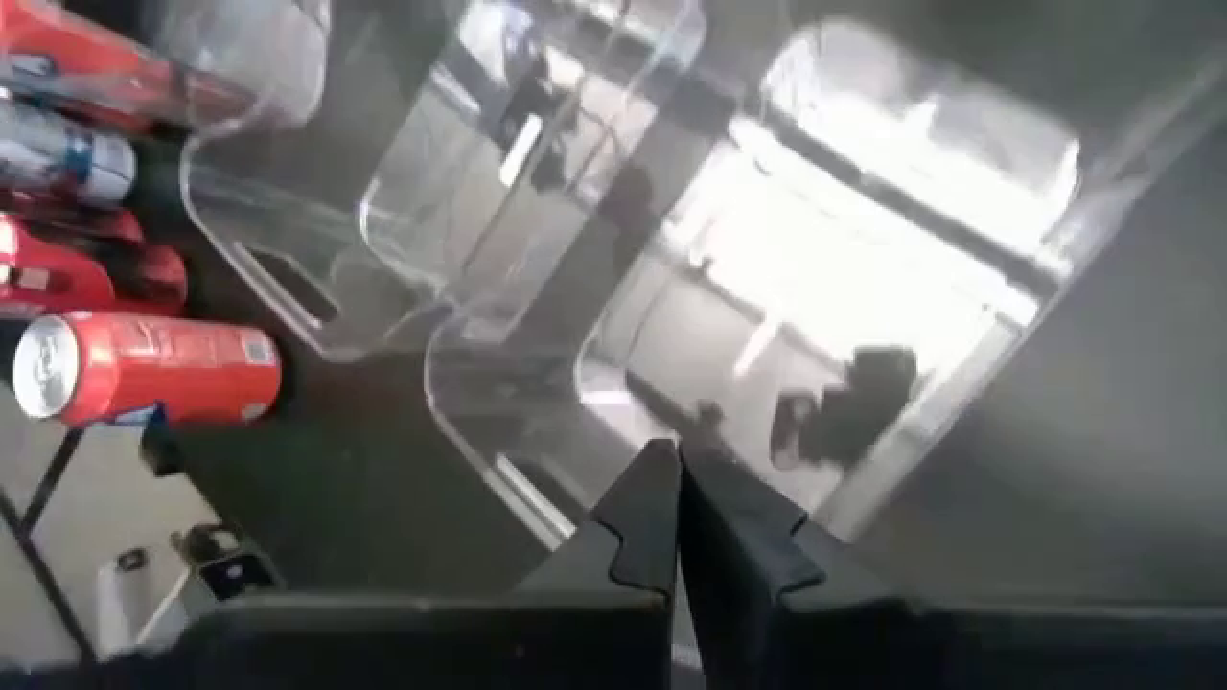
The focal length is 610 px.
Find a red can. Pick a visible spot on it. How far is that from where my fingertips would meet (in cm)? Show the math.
Where the fingertips would meet: at (675, 452), depth ~ 10.9 cm
Red can: at (108, 367), depth ~ 31.6 cm
Forward = object depth - fingertip depth = 31.6 - 10.9 = 20.7 cm
Right of the fingertips ~ -27.8 cm
Down from the fingertips ~ -0.9 cm
Distance = sqrt(forward**2 + right**2 + down**2) = sqrt(20.7**2 + (-27.8)**2 + (-0.9)**2) = 34.7 cm
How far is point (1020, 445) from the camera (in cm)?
25.1
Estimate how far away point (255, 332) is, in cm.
40.7
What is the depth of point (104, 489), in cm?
50.7
